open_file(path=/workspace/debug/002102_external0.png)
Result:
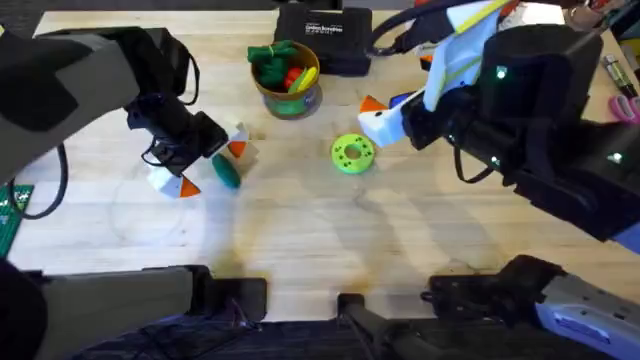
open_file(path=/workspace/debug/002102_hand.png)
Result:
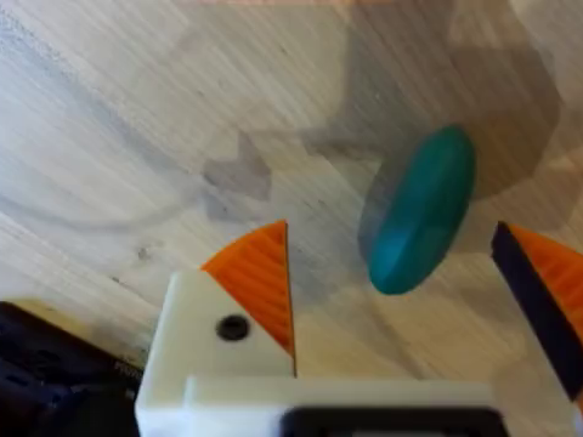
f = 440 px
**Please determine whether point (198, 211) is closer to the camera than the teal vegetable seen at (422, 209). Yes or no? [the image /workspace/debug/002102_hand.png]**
No.

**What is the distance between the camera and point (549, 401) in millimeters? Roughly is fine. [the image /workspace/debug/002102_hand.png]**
Around 329 millimeters.

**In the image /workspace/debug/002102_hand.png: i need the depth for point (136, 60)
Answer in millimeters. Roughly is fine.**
Around 178 millimeters.

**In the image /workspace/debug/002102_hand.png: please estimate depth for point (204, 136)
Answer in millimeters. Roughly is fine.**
Around 199 millimeters.

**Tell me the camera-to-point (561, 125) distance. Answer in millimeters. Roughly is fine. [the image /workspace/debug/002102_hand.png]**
Around 196 millimeters.

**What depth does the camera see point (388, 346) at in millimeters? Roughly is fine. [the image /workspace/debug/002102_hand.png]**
Around 289 millimeters.

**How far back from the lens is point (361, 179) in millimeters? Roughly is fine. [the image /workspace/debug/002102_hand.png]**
Around 212 millimeters.

